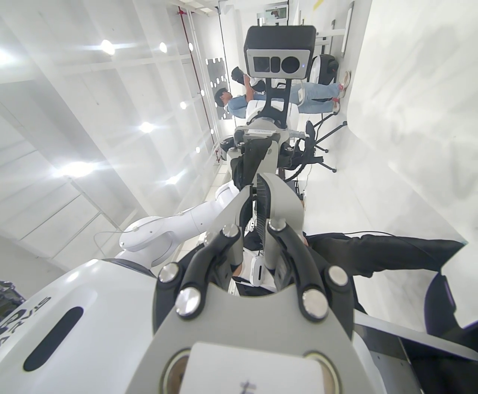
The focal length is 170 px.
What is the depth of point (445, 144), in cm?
15.0
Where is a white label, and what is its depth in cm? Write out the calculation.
Position in the image: (216, 368)
Opposite edges: (186, 368), (320, 368)
Apparent span = 320 - 186 = 134 px
True span: about 3.5 cm
Depth = focal length * true span / apparent span = 170 * 3.5 / 134 = 4.4 cm
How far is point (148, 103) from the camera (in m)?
3.96
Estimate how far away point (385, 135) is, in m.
0.23
